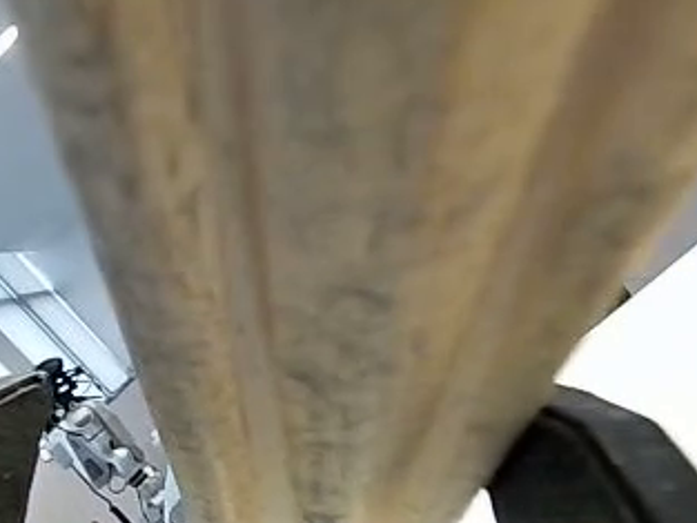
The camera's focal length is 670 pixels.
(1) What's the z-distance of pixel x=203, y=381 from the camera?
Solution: 6.9 cm.
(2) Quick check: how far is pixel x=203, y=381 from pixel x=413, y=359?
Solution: 2.2 cm.
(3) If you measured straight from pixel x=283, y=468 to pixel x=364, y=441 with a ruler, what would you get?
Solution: 1.2 cm.
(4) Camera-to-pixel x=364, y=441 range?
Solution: 7.5 cm.
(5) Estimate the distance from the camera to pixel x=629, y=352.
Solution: 63.4 cm.
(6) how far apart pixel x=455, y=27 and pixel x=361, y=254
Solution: 1.9 cm.
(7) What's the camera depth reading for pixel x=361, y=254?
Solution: 6.1 cm.
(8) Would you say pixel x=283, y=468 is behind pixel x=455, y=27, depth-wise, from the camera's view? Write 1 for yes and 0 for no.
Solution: 1
